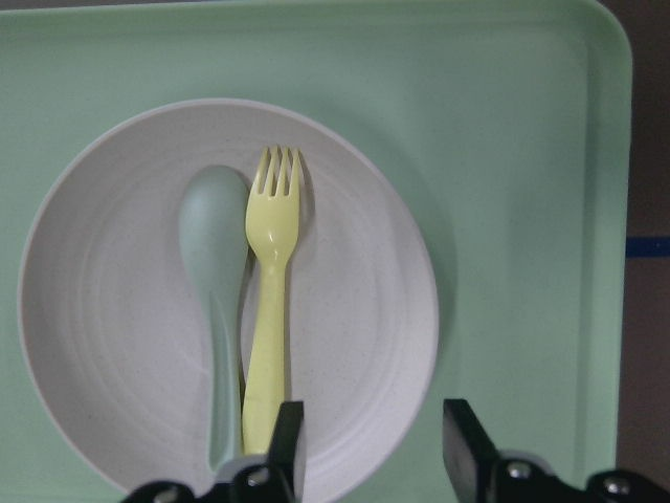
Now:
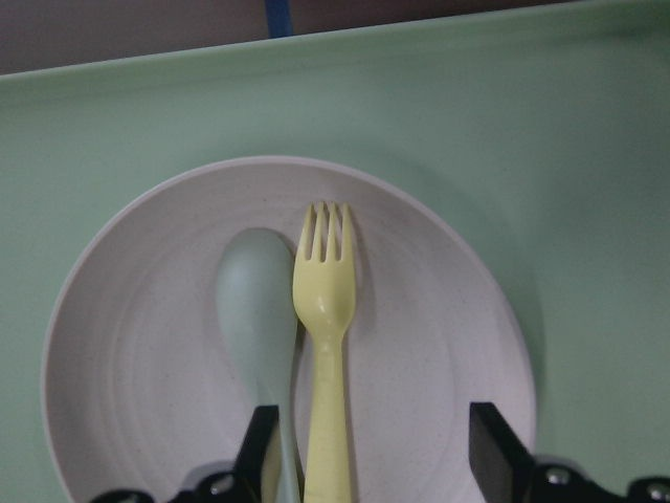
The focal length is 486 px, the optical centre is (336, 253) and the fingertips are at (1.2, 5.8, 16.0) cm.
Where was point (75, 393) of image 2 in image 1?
[48, 300]
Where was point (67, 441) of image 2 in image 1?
[38, 343]
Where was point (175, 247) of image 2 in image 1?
[145, 177]
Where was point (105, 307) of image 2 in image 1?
[79, 225]
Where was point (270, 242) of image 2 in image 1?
[229, 178]
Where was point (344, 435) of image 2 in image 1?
[282, 349]
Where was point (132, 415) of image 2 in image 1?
[97, 325]
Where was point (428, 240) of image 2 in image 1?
[364, 185]
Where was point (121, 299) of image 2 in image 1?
[94, 219]
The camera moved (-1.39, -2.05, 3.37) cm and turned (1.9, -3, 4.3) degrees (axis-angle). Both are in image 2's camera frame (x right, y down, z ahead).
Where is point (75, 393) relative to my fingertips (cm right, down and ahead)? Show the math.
In image 1: (48, 300)
Lens distortion: small
With the camera's turn undone = (48, 300) rotated by (-1.9, 3, -4.3) degrees = (85, 335)
Disparity in y = 335 - 393 = -58 px
Pixels from centre = 335 - 253 = 82 px
Depth = (focal length · move down - pixels from centre · move ahead) / disparity = (486 · (-2.05) - 82 · 3.37) / (-58) = (-996.3 - 276.34) / (-58) = -1272.64 / (-58) = 21.9 cm
Right of the camera = (x - centre x) · depth / focal length = (75 - 336) · 21.9 / 486 = -11.8 cm
Down from the camera = (y - centre y) · depth / focal length = (393 - 253) · 21.9 / 486 = 6.3 cm
Offset = (right, down, depth) - fingertips = (-11.8, 6.3, 21.9) - (1.2, 5.8, 16.0) = (-13.0, 0.5, 5.9) cm
Is that point where the fingertips would close? no
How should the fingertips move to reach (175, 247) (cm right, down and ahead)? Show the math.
In image 1: (145, 177)
Lens distortion: small
With the camera's turn undone = (145, 177) rotated by (-1.9, 3, -4.3) degrees = (170, 208)
Disparity in y = 208 - 247 = -39 px
Pixels from centre = 208 - 253 = -45 px
Depth = (focal length · move down - pixels from centre · move ahead) / disparity = (486 · (-2.05) - (-45) · 3.37) / (-39) = (-996.3 - (-151.65)) / (-39) = -844.65 / (-39) = 21.7 cm
Right of the camera = (x - centre x) · depth / focal length = (175 - 336) · 21.7 / 486 = -7.2 cm
Down from the camera = (y - centre y) · depth / focal length = (247 - 253) · 21.7 / 486 = -0.3 cm
Offset = (right, down, depth) - fingertips = (-7.2, -0.3, 21.7) - (1.2, 5.8, 16.0) = (-8.4, -6.1, 5.7) cm
Is that point where the fingertips would close? no
